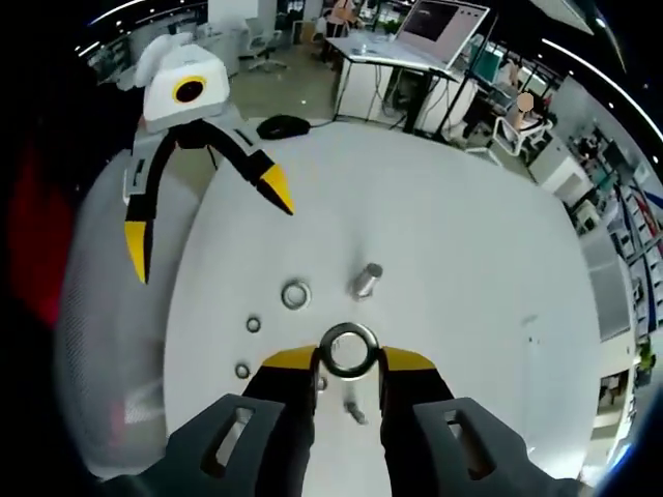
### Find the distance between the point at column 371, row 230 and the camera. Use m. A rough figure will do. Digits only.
0.31

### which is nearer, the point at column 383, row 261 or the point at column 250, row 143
point at column 250, row 143

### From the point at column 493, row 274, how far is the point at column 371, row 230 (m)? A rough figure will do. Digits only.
0.23

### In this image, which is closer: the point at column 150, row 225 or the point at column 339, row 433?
point at column 150, row 225

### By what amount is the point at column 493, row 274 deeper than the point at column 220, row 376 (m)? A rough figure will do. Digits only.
0.12

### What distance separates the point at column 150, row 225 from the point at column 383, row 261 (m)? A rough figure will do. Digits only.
0.28

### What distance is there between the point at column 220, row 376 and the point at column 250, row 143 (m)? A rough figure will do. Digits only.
0.25

